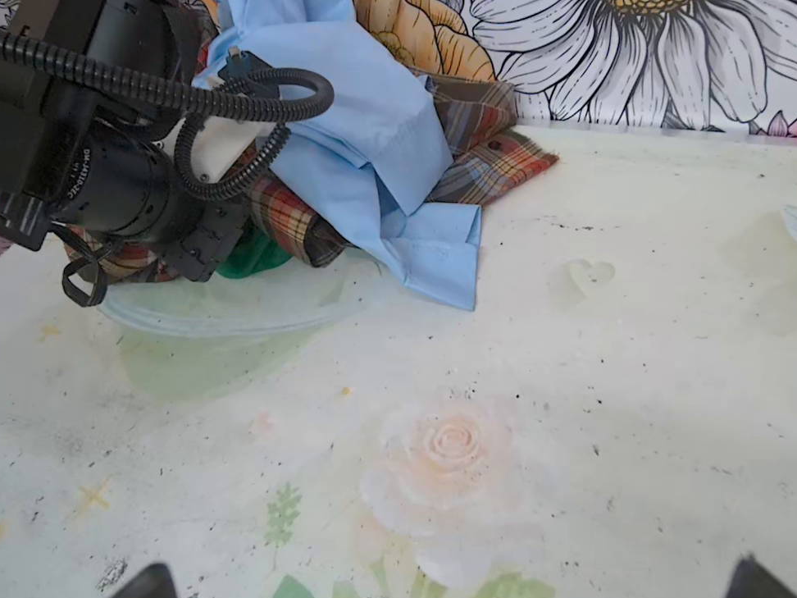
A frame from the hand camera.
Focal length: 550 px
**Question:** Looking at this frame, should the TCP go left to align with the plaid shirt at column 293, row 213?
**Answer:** Yes.

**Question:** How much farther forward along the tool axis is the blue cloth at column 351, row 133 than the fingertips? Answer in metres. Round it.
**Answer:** 0.37 m.

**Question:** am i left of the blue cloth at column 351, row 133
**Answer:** No.

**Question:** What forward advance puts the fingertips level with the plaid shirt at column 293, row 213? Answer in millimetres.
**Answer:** 336 mm.

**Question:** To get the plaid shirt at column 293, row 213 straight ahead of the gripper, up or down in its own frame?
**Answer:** Down.

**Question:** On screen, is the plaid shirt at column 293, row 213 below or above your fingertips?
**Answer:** Above.

